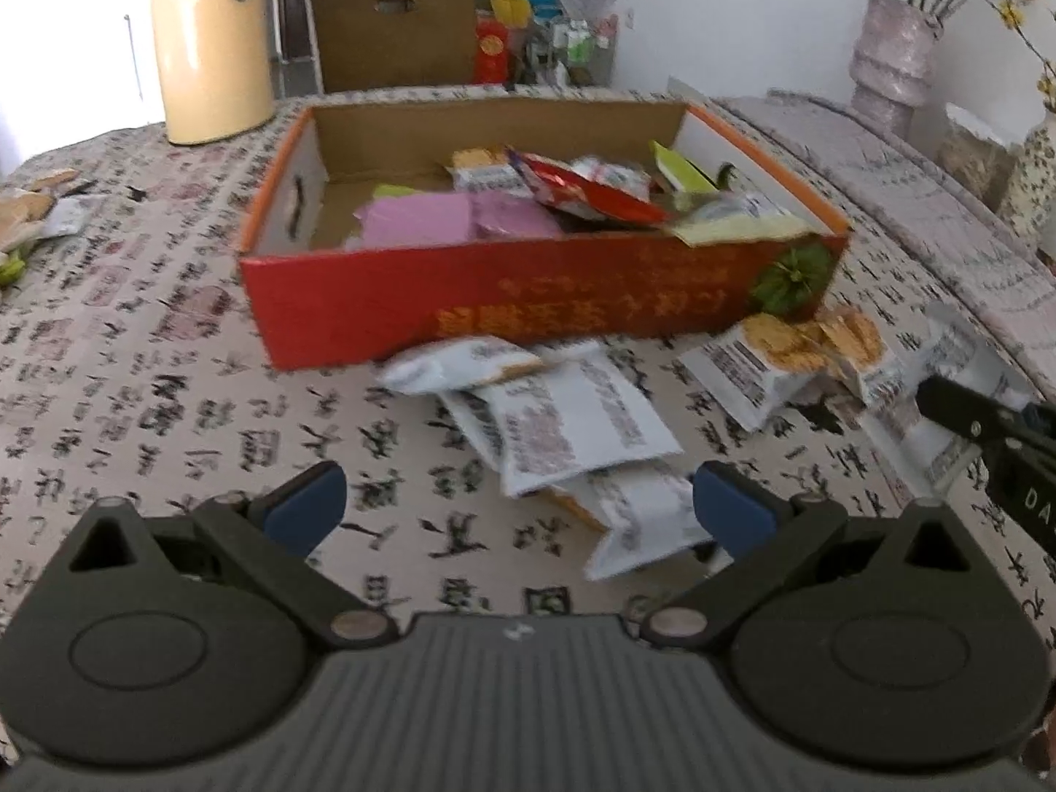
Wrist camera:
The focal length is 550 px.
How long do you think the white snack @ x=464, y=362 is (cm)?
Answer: 6.3cm
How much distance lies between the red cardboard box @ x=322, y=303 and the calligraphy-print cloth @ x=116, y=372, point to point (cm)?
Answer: 14.4cm
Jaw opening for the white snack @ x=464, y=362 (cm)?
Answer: 2.1cm
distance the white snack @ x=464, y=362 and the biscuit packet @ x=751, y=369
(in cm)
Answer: 14.2cm
